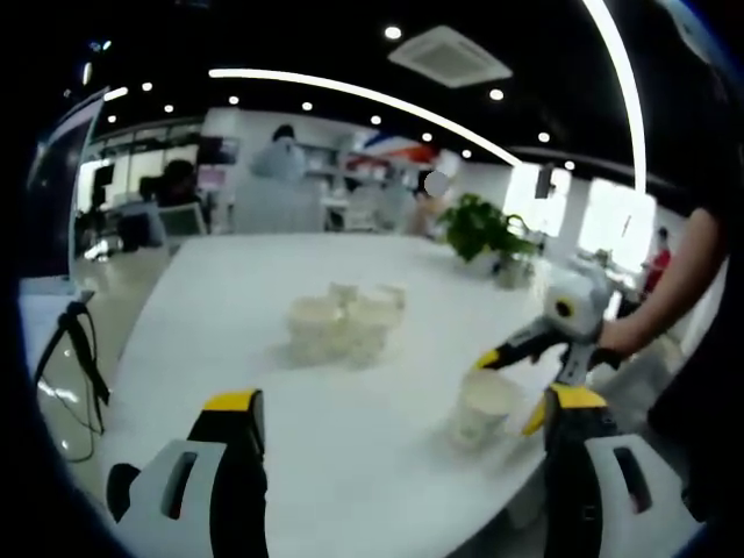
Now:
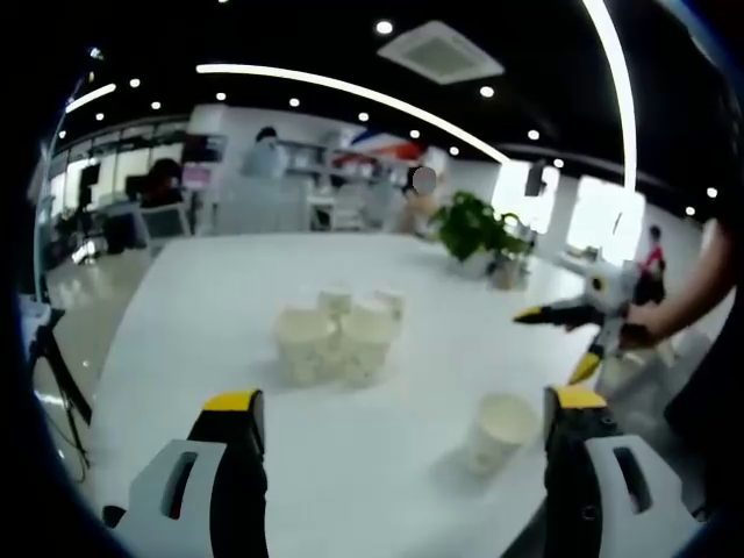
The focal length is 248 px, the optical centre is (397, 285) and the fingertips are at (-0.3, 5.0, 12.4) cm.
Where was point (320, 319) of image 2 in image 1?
[329, 306]
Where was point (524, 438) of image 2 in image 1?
[506, 411]
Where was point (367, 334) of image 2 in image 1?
[372, 320]
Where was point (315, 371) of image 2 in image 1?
[324, 351]
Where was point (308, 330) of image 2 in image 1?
[318, 314]
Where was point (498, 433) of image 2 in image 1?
[481, 405]
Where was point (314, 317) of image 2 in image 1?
[324, 304]
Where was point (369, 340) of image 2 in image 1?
[373, 326]
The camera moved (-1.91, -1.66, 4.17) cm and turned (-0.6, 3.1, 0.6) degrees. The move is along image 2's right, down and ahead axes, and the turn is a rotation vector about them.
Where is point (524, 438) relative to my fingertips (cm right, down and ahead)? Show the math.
Match in image 1: (506, 411)
Lens distortion: too large to triangulate
Depth ≈ 17.4 cm
Right of the camera ≈ 11.8 cm
Down from the camera ≈ 14.1 cm
Offset = (right, down, depth) - fingertips = (11.8, 14.1, 17.4) - (-0.3, 5.0, 12.4) = (12.1, 9.1, 5.0) cm
If I closed now, would that point be between the fingertips? no
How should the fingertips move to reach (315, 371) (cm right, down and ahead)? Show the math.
Match in image 1: (324, 351)
Lens distortion: too large to triangulate
Depth ≈ 30.1 cm
Right of the camera ≈ -10.8 cm
Down from the camera ≈ 11.3 cm
Offset = (right, down, depth) - fingertips = (-10.8, 11.3, 30.1) - (-0.3, 5.0, 12.4) = (-10.5, 6.3, 17.7) cm
If I closed now, would that point be between the fingertips? no
